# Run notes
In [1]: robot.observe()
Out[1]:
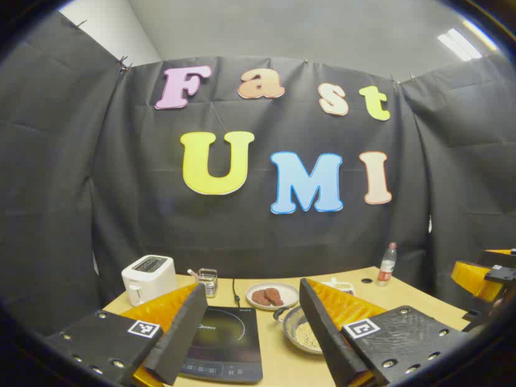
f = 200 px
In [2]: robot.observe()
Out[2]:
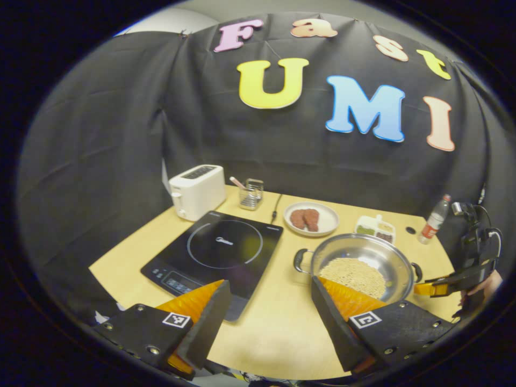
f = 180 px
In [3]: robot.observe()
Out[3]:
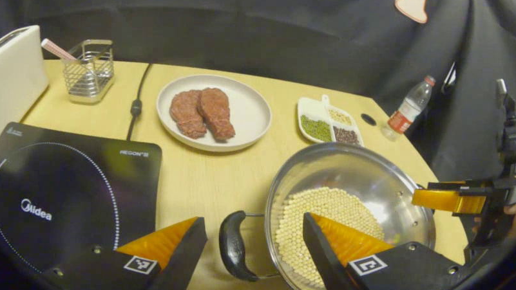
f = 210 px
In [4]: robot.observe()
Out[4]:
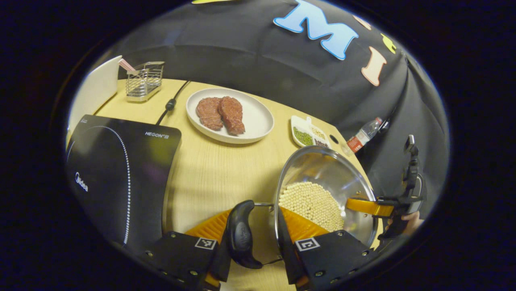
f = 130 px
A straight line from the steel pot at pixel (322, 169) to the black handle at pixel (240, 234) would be 0.219 metres long.
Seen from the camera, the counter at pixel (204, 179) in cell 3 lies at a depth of 0.278 metres.
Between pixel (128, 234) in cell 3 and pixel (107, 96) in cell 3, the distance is 0.331 metres.
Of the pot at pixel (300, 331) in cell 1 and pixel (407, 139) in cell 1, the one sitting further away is pixel (407, 139) in cell 1.
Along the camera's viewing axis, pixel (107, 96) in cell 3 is 0.328 metres out.
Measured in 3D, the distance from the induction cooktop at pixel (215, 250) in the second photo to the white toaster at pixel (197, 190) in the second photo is 0.270 metres.
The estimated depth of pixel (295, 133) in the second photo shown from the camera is 0.725 metres.
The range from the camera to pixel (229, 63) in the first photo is 0.908 metres.
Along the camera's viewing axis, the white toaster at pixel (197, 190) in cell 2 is 0.595 metres out.
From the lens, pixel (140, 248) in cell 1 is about 0.869 metres away.
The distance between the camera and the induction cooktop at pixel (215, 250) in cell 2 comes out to 0.427 metres.
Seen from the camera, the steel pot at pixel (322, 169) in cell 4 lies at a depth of 0.241 metres.
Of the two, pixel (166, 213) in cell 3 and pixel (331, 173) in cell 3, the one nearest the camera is pixel (166, 213) in cell 3.
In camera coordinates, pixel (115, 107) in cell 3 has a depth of 0.316 metres.
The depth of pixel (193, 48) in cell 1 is 1.674 metres.
